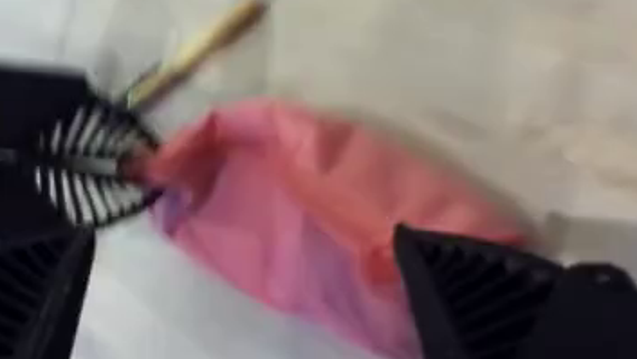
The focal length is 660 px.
Operator: Quick one: pixel [262, 22] or pixel [590, 253], which is farther out from the camera? Answer in a sentence.
Robot: Pixel [262, 22] is the farther one.
Operator: Work out how far pixel [533, 188] is from the camera's viewpoint. Round it. Tell me briefly.
Robot: Depth: 32 cm.
Operator: Compared with pixel [540, 121], is pixel [233, 13] farther from the camera? True or false?
Robot: True.
Operator: How far off is pixel [94, 168] from whoever took this picture? Round it. Answer in a sentence.
Robot: The camera is 31 cm from pixel [94, 168].
